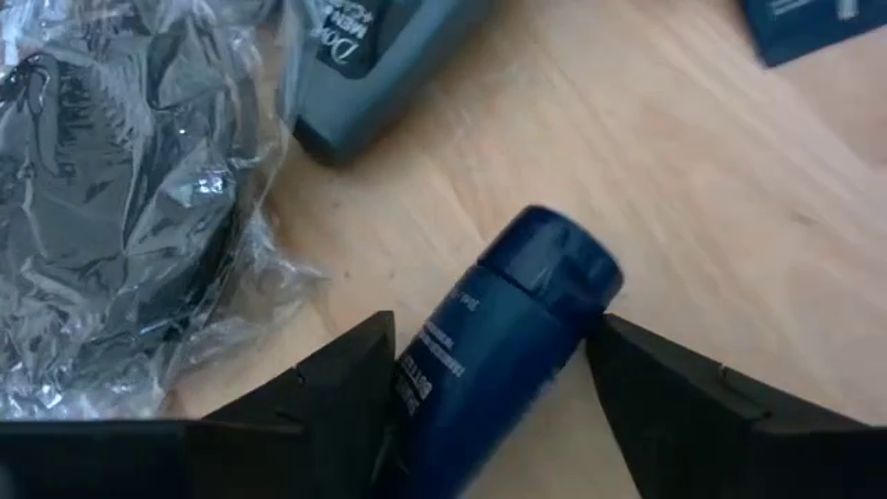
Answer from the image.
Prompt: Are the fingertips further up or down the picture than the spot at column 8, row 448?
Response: Up

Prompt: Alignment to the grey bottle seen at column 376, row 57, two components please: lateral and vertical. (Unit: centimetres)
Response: 2.8 left and 6.2 up

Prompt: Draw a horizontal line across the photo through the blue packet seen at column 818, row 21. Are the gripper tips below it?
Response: Yes

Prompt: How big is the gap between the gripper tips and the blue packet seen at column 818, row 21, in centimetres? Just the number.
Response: 11.4

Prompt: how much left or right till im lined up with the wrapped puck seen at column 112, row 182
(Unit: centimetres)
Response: 9.0 left

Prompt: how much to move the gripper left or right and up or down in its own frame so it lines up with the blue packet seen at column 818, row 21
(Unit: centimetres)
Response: 8.4 right and 7.1 up

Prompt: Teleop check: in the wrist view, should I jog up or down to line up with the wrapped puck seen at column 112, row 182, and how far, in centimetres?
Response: 3.4 up

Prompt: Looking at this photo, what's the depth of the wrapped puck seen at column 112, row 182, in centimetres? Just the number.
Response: 10.7

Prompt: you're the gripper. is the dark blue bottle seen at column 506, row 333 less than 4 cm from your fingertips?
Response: Yes

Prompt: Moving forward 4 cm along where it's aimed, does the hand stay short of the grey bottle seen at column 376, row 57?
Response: No

